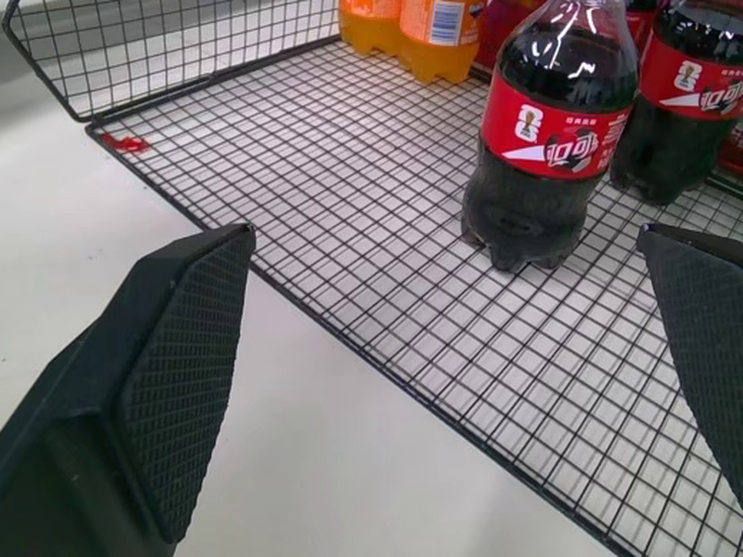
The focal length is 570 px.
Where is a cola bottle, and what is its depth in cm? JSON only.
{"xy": [560, 93], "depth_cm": 22.0}
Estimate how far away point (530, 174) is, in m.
0.242
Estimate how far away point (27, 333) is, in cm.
22.5
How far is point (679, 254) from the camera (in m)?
0.084
